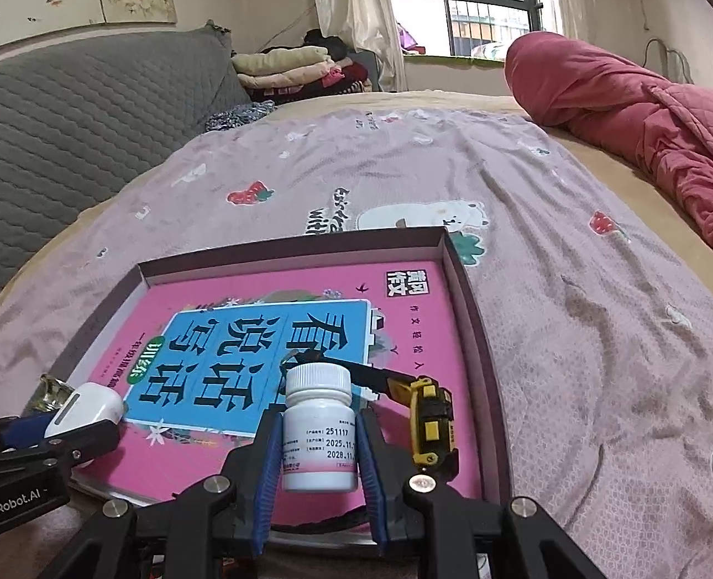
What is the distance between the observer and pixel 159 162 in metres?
0.928

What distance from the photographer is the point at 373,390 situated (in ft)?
0.585

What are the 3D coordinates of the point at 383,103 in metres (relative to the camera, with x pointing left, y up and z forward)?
(-0.117, 0.698, 1.133)

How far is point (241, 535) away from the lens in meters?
0.055

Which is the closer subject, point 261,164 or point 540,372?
point 540,372

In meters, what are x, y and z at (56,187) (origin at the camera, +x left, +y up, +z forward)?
(0.701, 0.281, 0.550)

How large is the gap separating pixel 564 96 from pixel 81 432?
1.030 m

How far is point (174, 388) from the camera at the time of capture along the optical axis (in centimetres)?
19.3

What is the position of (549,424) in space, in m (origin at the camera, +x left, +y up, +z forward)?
(-0.107, -0.068, 0.151)

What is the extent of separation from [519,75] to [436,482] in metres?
1.010

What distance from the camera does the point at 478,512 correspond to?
6.5 cm

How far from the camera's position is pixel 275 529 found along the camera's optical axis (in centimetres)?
10.7

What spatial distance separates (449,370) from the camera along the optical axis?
182mm

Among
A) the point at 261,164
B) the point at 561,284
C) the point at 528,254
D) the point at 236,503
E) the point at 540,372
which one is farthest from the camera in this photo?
the point at 261,164

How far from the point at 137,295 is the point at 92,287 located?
0.352ft

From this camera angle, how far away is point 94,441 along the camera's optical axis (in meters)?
0.120

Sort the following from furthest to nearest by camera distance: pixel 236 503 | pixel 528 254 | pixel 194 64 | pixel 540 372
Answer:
pixel 194 64 > pixel 528 254 > pixel 540 372 > pixel 236 503

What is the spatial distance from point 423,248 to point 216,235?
0.256 metres

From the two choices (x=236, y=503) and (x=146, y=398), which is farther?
(x=146, y=398)

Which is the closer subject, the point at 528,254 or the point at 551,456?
the point at 551,456

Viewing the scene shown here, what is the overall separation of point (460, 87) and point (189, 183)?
2.555 meters

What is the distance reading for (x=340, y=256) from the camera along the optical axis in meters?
0.281

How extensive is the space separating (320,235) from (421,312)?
4.24 inches
